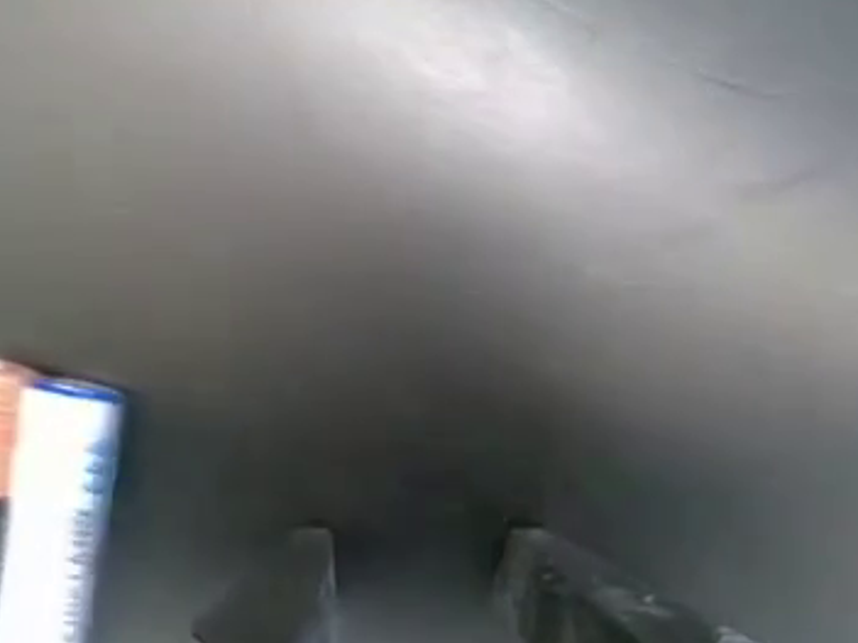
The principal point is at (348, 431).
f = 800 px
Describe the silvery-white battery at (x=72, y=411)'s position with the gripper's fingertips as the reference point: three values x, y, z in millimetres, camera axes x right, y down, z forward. -40, -21, -25
